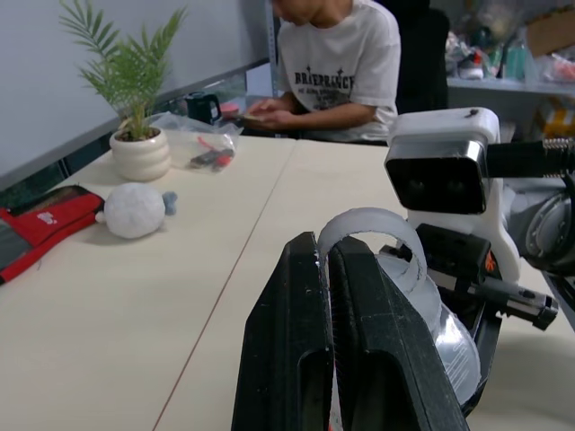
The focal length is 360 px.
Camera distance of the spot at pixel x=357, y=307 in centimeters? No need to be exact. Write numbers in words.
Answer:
Seven centimetres
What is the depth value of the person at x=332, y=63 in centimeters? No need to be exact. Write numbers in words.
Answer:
One hundred one centimetres
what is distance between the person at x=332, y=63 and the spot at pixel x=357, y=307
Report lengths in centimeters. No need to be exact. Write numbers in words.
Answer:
One hundred five centimetres
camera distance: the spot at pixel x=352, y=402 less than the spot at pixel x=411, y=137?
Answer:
Yes
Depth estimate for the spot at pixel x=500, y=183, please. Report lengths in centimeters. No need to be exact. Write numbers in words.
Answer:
Seventeen centimetres
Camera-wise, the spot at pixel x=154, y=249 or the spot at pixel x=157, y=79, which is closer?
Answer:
The spot at pixel x=154, y=249
